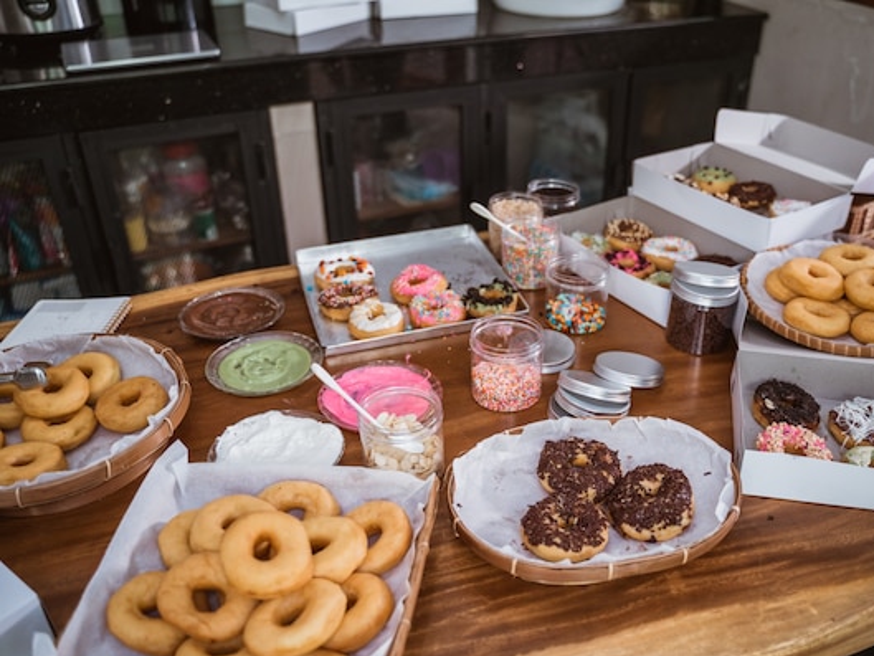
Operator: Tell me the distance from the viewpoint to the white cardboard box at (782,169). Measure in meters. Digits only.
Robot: 1.6
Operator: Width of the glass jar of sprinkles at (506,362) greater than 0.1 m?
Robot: No
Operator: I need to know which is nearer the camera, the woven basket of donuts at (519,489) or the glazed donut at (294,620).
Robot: glazed donut
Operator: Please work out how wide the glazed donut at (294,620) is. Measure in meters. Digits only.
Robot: 0.1
